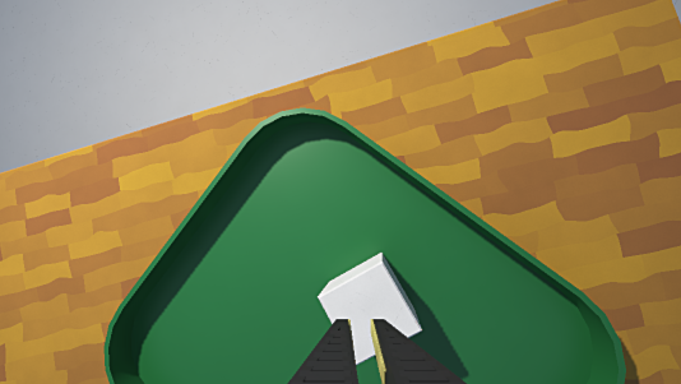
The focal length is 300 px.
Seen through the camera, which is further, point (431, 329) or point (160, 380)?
point (160, 380)

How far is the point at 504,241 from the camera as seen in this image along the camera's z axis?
0.633ft

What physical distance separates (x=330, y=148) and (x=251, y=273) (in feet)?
0.383

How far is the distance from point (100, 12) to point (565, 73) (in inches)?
56.89

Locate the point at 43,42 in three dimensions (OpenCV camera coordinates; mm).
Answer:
(-1098, -550, 1087)

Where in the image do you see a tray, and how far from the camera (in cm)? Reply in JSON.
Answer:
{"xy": [311, 231], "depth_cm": 23.1}

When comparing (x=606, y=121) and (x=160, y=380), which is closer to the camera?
(x=606, y=121)

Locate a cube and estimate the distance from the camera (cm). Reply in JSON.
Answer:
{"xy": [369, 302], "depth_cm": 17.7}

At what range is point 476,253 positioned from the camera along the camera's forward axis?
8.44 inches

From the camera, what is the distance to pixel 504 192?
0.218 metres

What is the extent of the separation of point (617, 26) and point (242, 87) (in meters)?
0.937

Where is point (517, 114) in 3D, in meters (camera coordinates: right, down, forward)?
(0.128, -0.056, 0.221)

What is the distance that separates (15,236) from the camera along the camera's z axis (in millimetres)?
269

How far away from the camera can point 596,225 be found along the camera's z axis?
20.9 cm

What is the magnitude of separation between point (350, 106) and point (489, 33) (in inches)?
4.58

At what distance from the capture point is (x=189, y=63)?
3.286ft

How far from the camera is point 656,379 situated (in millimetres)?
197

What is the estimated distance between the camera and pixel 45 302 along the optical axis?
0.851ft
